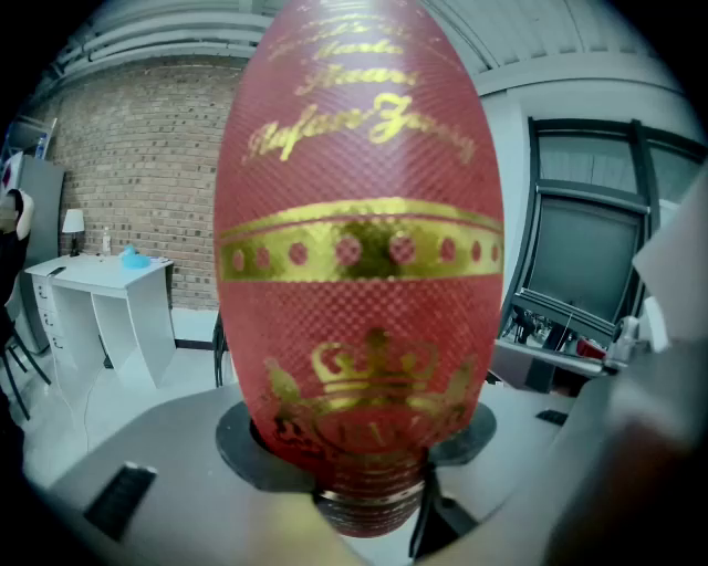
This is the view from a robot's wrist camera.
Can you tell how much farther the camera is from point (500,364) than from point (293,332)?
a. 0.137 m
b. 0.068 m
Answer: b. 0.068 m
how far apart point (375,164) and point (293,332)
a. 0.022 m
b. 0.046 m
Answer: b. 0.046 m
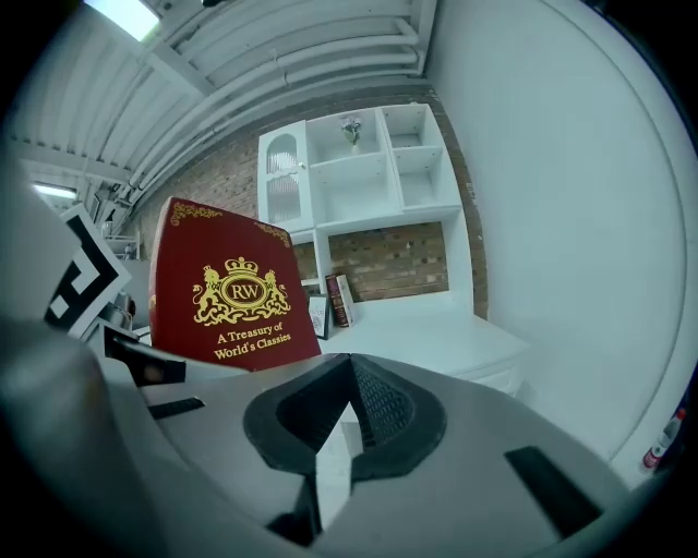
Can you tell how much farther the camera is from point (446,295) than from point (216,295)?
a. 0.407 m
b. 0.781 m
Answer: b. 0.781 m
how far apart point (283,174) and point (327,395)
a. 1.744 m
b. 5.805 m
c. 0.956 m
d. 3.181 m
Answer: c. 0.956 m
